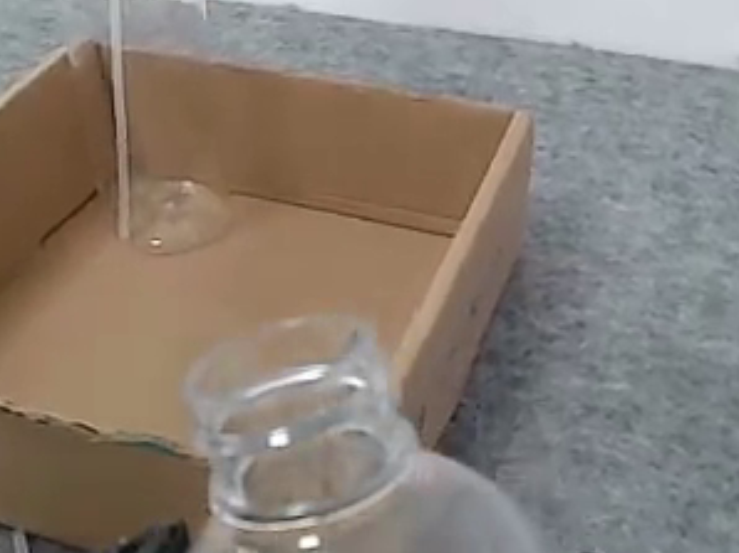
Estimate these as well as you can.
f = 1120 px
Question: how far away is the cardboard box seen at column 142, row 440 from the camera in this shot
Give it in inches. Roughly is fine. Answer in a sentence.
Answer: The cardboard box seen at column 142, row 440 appears at a camera distance of 9 in.

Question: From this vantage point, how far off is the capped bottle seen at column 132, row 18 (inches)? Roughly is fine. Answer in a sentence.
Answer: The z-distance from the camera to the capped bottle seen at column 132, row 18 is 13 in.

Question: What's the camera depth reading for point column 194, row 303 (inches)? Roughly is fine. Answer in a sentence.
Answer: The estimated depth of point column 194, row 303 from the camera is 14 in.

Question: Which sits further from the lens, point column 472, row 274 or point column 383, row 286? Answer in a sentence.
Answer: When point column 383, row 286 and point column 472, row 274 are compared by camera distance, the farther is point column 383, row 286.

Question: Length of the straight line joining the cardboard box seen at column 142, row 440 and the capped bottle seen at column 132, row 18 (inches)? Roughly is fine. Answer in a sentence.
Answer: The segment joining the cardboard box seen at column 142, row 440 and the capped bottle seen at column 132, row 18 has a length of 6 in.

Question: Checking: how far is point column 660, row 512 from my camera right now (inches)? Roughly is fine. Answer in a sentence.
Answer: From where the picture was taken, point column 660, row 512 is about 11 in away.

